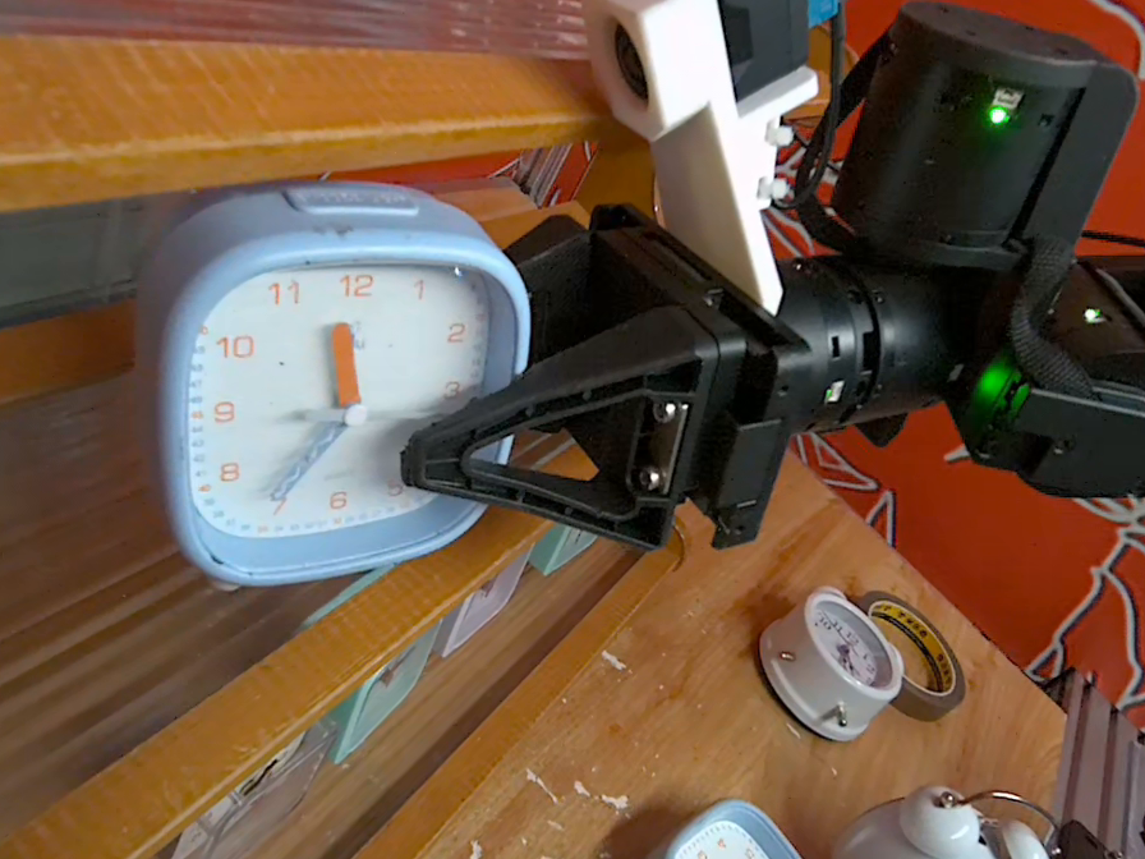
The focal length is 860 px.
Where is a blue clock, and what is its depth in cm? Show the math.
Location: (330, 301)
Edge pixels: (152, 404), (526, 350)
Size in pixels = √((526 - 152)² + (404 - 350)²) = 378 px
Real size ≈ 9.3 cm
Distance from the camera = focal length · real size / size in pixels = 860 · 9.3 / 378 = 21.2 cm
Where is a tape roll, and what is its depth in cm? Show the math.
Location: (934, 684)
Edge pixels: (896, 598), (937, 719)
Size in pixels = √((937 - 896)² + (719 - 598)²) = 128 px
Real size ≈ 9.9 cm
Distance from the camera = focal length · real size / size in pixels = 860 · 9.9 / 128 = 66.5 cm
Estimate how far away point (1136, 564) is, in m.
0.766
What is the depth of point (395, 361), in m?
0.224
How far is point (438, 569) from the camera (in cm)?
27.6
